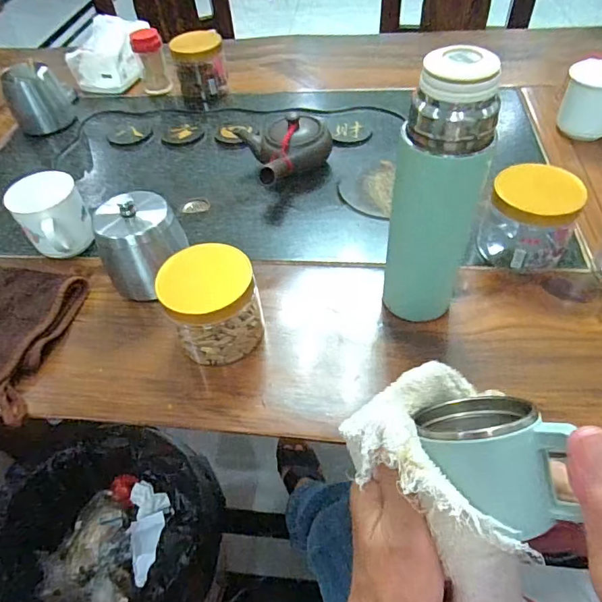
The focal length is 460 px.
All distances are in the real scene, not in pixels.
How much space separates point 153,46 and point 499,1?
101.3cm

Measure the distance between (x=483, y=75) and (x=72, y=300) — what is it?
0.43 meters

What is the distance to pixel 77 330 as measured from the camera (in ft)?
1.56

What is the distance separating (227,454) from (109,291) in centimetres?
66.9

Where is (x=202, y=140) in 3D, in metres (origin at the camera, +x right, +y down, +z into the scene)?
(-0.149, -0.242, 0.699)

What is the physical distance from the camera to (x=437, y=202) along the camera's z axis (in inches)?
13.63

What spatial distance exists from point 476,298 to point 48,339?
1.386ft

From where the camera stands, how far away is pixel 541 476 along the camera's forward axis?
0.750ft

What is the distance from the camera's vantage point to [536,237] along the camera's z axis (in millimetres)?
450

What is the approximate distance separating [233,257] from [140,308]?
152 millimetres

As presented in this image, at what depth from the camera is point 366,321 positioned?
1.492 feet

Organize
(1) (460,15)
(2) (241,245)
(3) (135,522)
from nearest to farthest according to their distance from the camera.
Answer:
(2) (241,245) → (3) (135,522) → (1) (460,15)

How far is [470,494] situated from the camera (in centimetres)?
23.1

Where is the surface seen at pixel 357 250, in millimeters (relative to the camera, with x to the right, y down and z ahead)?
(63, -57, 520)

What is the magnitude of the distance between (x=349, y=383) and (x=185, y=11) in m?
1.47

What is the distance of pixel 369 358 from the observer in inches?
16.77

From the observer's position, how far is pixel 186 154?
68.1cm

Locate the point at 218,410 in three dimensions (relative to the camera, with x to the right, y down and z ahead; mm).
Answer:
(-72, 95, 401)

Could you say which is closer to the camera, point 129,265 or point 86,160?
point 129,265

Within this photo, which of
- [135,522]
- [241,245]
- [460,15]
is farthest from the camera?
[460,15]

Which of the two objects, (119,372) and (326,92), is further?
(326,92)

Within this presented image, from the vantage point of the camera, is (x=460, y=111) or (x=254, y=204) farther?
(x=254, y=204)

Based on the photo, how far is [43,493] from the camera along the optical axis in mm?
753
